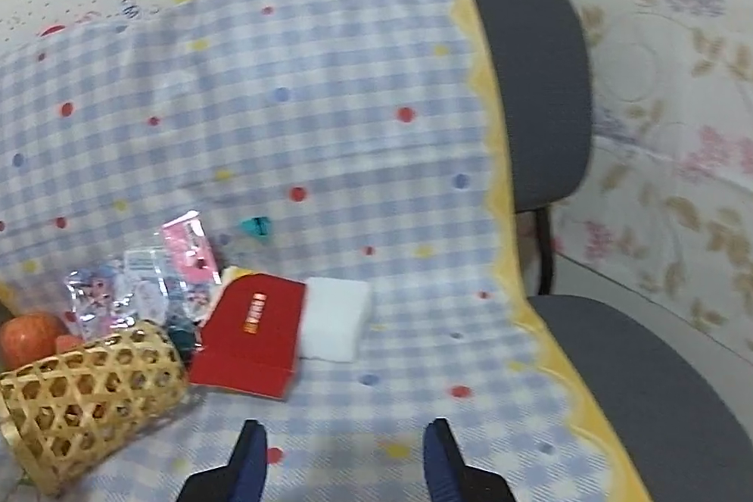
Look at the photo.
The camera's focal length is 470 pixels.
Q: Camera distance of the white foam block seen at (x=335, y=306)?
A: 41.9 cm
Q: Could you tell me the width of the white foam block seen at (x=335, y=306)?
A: 5.5 cm
